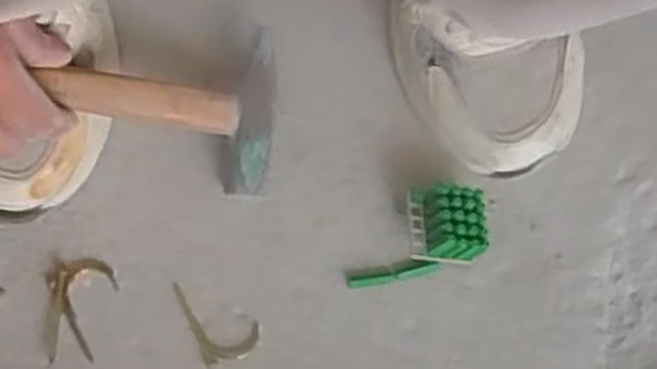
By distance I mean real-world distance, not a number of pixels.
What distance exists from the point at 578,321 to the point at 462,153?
11.8 cm

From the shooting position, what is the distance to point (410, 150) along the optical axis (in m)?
0.554

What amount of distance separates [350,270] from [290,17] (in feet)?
0.561

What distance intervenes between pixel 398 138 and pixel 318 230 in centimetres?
7.8

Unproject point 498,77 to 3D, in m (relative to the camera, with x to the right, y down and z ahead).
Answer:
(0.098, -0.062, 0.517)

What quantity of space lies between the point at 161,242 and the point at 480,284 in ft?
0.616

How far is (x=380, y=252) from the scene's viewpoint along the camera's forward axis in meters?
0.531

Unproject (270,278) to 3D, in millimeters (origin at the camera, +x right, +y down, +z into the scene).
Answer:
(-33, 54, 522)

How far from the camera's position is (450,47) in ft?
1.697

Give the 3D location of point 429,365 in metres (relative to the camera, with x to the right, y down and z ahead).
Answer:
(0.057, 0.101, 0.505)

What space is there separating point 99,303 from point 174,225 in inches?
2.41

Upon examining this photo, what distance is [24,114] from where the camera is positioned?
1.452 ft

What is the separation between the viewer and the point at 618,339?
0.531 m

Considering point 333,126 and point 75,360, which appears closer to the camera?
point 75,360

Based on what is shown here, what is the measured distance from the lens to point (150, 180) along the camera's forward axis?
0.545 m

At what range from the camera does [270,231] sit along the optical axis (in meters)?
0.533

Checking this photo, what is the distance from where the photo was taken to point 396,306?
51.8 centimetres

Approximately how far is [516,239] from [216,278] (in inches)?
7.00

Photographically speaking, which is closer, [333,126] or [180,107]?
[180,107]

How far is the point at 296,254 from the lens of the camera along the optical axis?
1.732 feet
